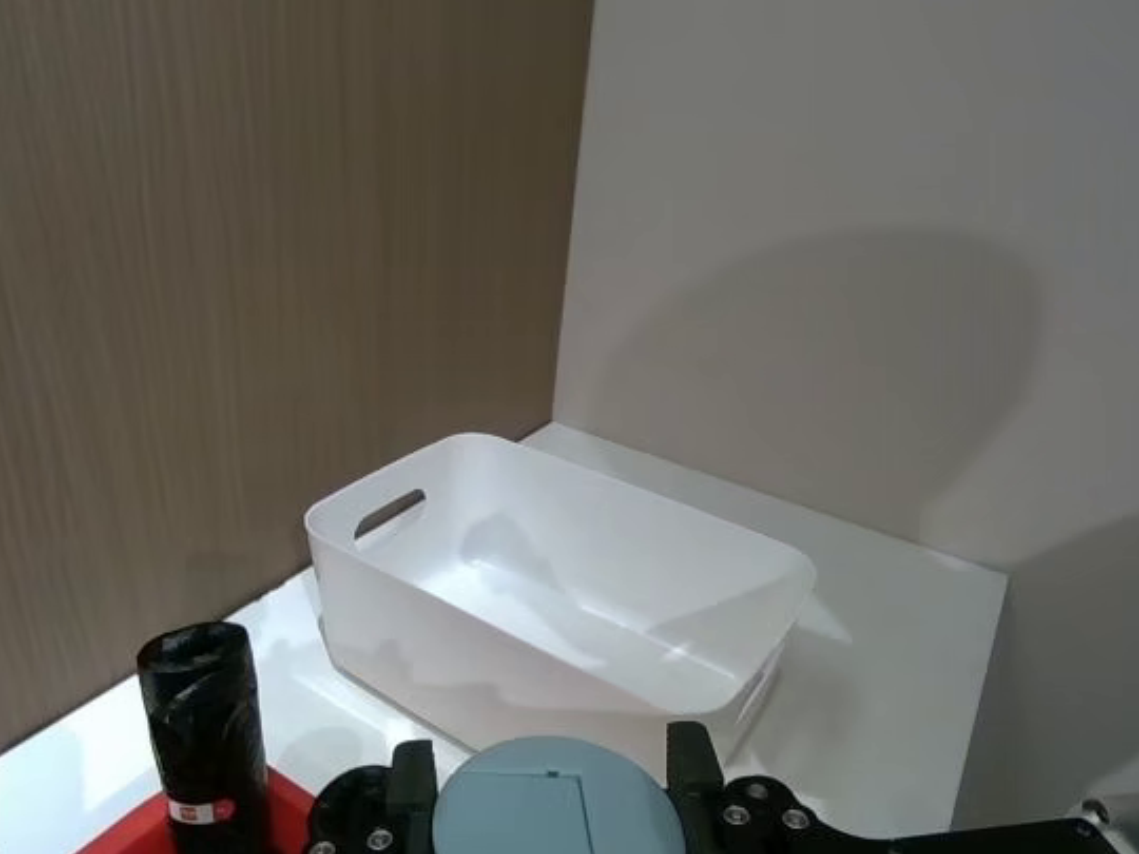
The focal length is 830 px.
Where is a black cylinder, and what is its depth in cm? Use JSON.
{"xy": [199, 677], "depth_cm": 34.3}
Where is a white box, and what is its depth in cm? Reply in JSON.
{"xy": [541, 597], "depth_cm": 67.2}
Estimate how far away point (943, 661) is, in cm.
62.7
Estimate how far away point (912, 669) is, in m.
0.62
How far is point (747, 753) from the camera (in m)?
0.54
